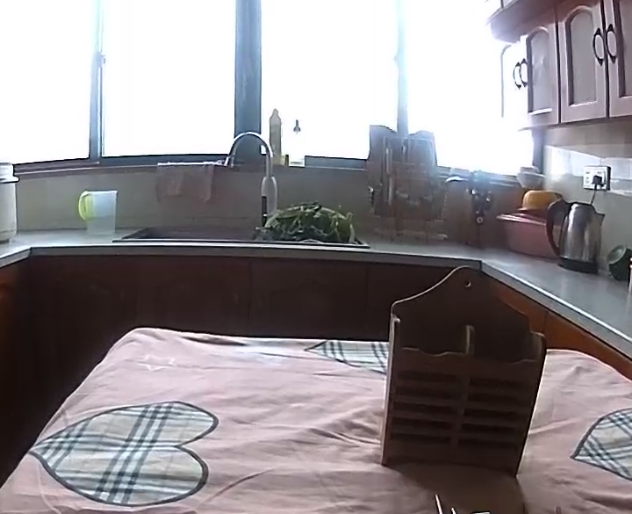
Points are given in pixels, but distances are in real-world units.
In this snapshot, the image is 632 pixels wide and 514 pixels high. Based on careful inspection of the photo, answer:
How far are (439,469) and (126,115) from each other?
2.16 metres

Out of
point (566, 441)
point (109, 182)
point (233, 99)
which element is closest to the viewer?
point (566, 441)

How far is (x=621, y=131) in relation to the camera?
1.47m

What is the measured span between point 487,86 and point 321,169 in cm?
83.4

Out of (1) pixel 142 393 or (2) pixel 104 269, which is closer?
(1) pixel 142 393

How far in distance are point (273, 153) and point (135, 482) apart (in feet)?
5.84

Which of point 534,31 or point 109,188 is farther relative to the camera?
point 109,188

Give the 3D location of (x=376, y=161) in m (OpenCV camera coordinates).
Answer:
(0.223, -0.352, 1.960)

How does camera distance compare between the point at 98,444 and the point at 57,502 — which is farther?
the point at 98,444

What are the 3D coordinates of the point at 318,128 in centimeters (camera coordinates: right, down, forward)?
(2.1, -54.8, 227.7)

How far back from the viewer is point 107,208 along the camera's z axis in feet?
6.16

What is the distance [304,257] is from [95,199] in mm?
815

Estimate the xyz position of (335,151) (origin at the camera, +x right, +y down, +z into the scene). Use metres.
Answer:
(0.091, -0.449, 2.283)

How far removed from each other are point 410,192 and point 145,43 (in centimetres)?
131.0

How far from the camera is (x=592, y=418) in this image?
0.61 metres

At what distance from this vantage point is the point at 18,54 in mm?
2151

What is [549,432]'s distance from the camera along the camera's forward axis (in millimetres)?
569

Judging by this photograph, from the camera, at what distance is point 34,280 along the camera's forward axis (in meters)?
1.55

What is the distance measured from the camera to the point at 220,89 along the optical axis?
2.25m

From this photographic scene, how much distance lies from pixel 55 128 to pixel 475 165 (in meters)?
1.86

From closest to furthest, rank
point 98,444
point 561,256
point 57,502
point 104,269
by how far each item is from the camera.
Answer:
point 57,502 < point 98,444 < point 104,269 < point 561,256

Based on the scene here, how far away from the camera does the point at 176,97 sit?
224.6cm

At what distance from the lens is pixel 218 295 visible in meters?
1.59
